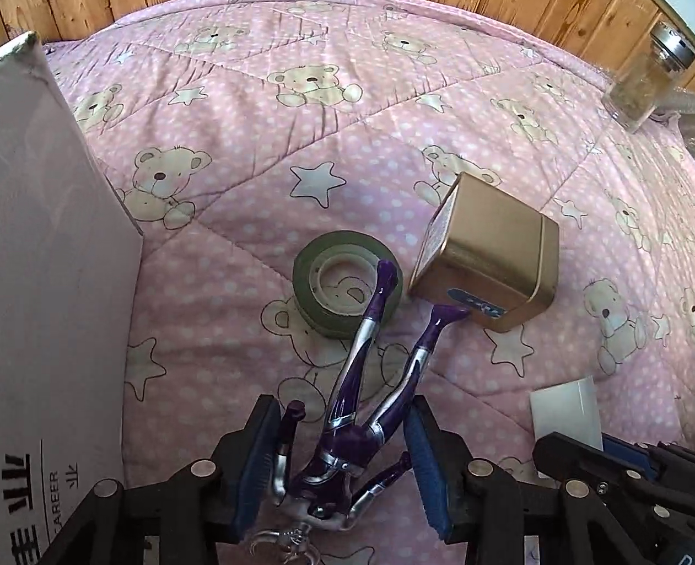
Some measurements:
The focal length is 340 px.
The 3D distance between pixel 589,398 and pixel 222,377 comes to 16cm.
The camera is separated from pixel 225,382 by 13cm.
Pixel 222,377 is at a depth of 13cm.
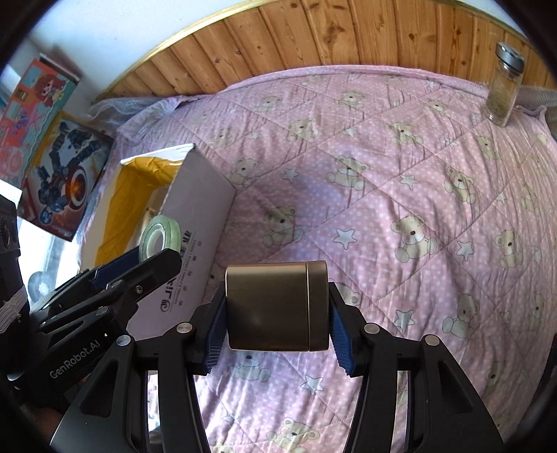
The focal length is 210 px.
The 3D distance between pixel 181,167 and pixel 294,388 comes to 30cm.
The camera is separated from pixel 294,388 by 21cm.
Pixel 446,314 is at a depth of 17cm.
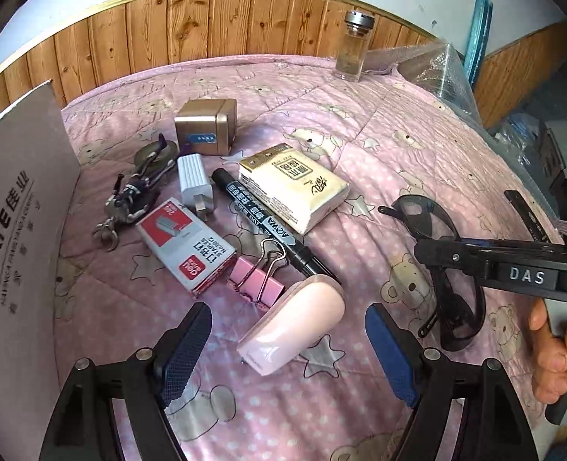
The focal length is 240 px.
The 3D distance between pixel 379,352 and pixel 259,355 comes to 5cm.
The camera is separated from pixel 283,94 by 34cm.
Pixel 259,355 is at a depth of 10cm.
